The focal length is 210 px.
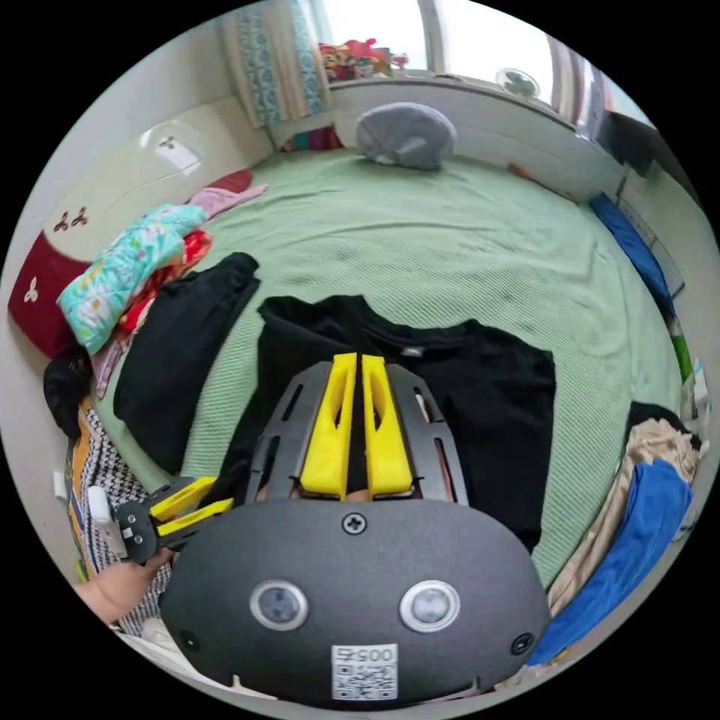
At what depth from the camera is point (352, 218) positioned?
40.7cm

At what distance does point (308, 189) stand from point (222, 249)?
13.32 inches

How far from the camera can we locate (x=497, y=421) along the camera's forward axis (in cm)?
19.8

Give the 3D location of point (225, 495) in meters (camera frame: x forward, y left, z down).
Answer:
(0.200, 0.175, 0.168)

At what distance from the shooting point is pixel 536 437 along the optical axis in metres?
0.176

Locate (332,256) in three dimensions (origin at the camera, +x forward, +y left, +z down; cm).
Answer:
(35.0, 5.4, -19.5)

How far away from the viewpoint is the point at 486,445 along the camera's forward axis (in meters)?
0.193

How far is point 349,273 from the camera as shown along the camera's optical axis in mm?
327

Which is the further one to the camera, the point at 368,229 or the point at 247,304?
the point at 368,229

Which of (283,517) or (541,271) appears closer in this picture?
(283,517)

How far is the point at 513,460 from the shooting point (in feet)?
0.578

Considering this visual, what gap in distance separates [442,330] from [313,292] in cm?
20.6

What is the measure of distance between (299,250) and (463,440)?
0.418 meters

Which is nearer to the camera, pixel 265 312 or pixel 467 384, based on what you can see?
pixel 467 384

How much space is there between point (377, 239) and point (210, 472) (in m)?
0.484

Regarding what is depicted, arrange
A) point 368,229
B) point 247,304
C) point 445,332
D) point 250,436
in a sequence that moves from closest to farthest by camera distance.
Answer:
1. point 250,436
2. point 445,332
3. point 247,304
4. point 368,229

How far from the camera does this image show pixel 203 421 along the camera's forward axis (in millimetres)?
257

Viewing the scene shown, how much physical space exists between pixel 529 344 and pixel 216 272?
21.09 inches

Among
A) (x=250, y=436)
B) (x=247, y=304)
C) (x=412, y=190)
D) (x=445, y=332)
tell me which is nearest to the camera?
(x=250, y=436)

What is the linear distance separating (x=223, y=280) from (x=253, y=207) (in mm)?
476

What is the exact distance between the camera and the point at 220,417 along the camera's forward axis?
0.256 m

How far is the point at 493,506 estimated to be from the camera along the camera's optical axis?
0.530ft

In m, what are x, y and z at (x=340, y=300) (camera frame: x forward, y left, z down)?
(0.278, 0.029, -0.086)
